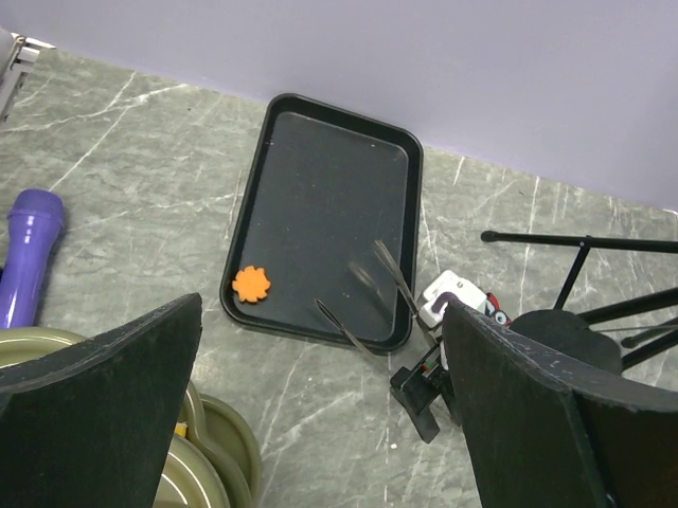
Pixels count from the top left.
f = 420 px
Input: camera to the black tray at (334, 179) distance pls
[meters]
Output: 0.598 m
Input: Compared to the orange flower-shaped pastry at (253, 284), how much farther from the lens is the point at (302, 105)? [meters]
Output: 0.107 m
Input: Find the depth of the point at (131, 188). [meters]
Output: 0.508 m
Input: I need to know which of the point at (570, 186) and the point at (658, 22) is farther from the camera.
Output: the point at (570, 186)
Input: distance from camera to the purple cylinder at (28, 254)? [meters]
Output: 0.418 m
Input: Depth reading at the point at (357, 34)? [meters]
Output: 0.510 m
